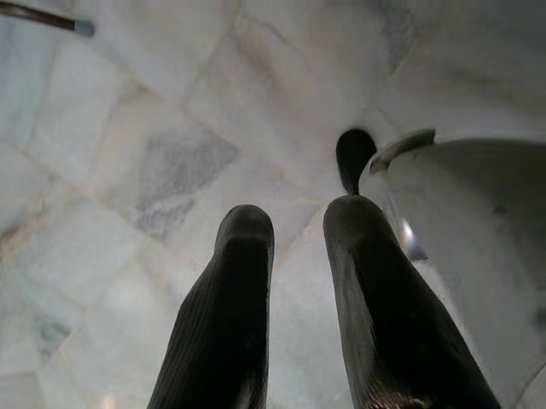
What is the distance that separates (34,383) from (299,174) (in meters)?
0.801

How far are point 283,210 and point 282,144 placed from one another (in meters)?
0.122

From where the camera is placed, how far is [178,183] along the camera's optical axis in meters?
0.668

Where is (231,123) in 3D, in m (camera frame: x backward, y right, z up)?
(-0.634, -0.086, 0.148)

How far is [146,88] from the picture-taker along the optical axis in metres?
0.648

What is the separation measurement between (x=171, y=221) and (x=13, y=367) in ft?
1.847

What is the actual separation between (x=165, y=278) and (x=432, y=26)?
0.670 meters

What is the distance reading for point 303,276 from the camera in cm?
65.5

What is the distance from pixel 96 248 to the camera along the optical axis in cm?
71.8

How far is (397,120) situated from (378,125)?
3.3 centimetres

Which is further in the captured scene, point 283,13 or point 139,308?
point 139,308

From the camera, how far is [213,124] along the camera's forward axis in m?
0.640

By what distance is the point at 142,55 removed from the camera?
640 mm

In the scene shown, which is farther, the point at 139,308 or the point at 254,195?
the point at 139,308

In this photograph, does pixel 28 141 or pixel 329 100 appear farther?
pixel 28 141

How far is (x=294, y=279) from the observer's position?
659 mm

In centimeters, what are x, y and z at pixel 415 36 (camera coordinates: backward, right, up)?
(-56.9, 22.6, 27.9)

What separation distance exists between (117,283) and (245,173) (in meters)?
0.366

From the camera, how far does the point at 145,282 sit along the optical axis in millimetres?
712

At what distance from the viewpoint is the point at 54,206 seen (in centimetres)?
72.0

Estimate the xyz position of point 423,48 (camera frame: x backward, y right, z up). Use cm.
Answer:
(-57.0, 24.0, 25.8)
